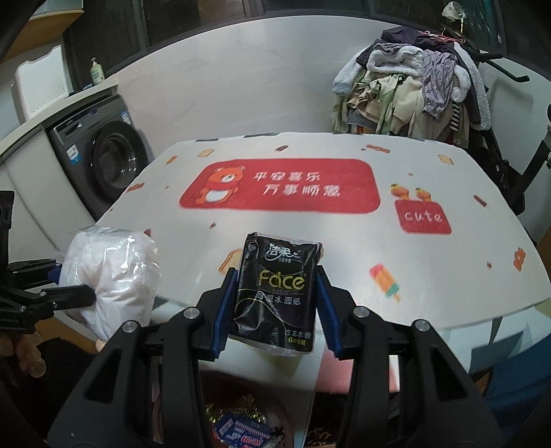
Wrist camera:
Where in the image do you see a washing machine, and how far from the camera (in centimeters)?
(103, 162), 86.6 centimeters

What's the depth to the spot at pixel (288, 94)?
About 105.2 centimeters.

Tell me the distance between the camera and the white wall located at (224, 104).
About 107.5 centimeters.

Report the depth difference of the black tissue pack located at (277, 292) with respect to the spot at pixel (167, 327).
About 3.8 centimeters.

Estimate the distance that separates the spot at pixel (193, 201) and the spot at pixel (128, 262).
About 27.9 centimeters.

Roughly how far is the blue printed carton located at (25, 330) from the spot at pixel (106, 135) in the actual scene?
Not in the image.

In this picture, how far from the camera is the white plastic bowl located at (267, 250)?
Not in the image.

